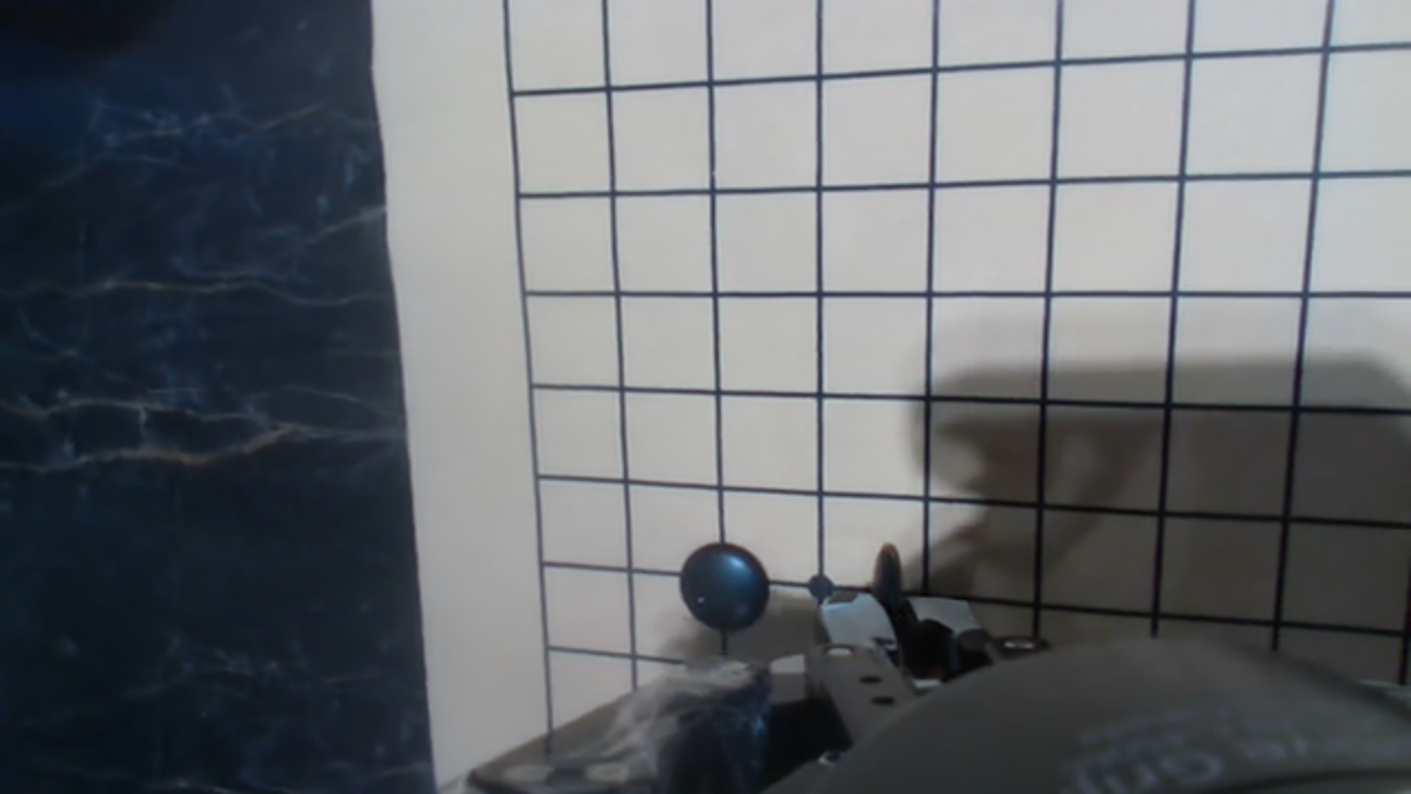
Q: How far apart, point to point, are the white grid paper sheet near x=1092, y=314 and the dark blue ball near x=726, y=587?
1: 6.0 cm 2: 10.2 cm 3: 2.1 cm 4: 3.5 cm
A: 2: 10.2 cm
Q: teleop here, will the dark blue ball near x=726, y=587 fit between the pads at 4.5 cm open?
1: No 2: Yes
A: 2: Yes
